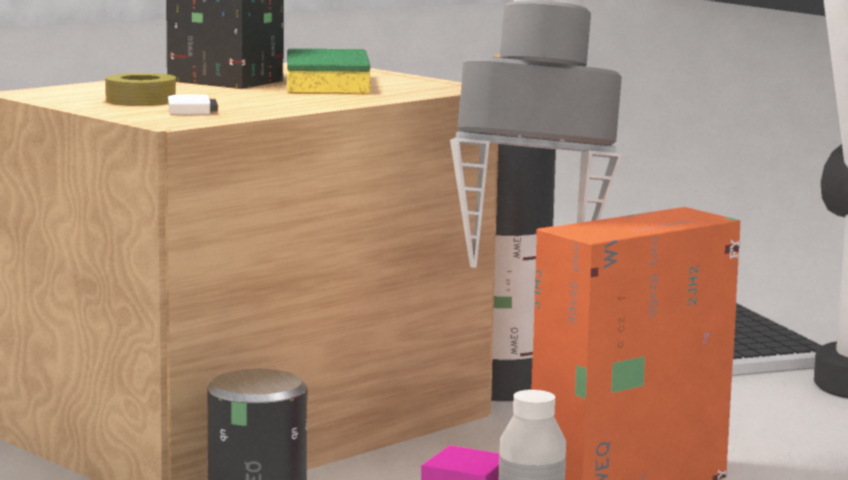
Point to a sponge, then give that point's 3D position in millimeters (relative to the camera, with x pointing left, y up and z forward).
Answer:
[328,71], at (80, 141, 1606)

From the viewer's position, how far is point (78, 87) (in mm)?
1621

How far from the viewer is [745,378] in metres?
1.845

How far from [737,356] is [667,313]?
39.1cm

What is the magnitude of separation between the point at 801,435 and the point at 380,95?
0.473 meters

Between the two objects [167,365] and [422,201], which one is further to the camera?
[422,201]

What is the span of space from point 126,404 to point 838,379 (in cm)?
68.3

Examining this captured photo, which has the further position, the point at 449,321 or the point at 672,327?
the point at 449,321

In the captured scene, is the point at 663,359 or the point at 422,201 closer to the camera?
the point at 663,359

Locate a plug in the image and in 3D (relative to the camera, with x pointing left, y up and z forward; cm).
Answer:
(191, 104), at (17.9, 10.4, 148.4)

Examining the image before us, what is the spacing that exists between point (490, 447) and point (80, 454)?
343 millimetres

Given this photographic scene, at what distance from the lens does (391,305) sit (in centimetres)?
160.4

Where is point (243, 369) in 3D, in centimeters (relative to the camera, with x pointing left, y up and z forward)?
(13.7, -9.8, 145.9)

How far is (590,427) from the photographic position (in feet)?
4.793

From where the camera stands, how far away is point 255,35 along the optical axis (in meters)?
1.633

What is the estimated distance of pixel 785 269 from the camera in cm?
229.1

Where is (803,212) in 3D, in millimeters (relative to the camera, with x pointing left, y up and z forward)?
(-517, 37, 2621)

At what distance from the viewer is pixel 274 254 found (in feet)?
4.932

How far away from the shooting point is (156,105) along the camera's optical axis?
1.531 metres
